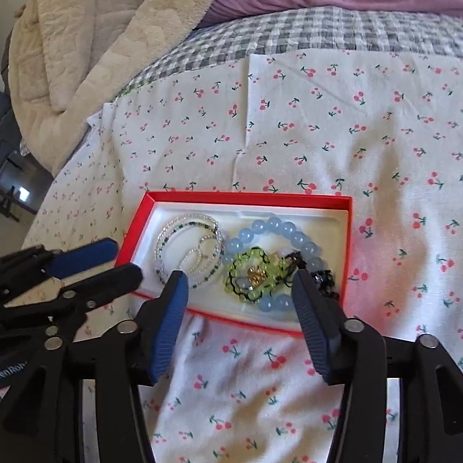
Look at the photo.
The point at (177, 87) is 0.029 m above the bed.
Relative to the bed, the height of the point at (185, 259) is 0.030 m.
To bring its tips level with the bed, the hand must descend 0.077 m.
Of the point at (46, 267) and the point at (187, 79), the point at (187, 79) is lower.
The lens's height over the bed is 0.200 m.
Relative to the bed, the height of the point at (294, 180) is 0.000 m.
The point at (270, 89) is 0.017 m above the bed.
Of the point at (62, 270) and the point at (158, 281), the point at (158, 281) is lower.
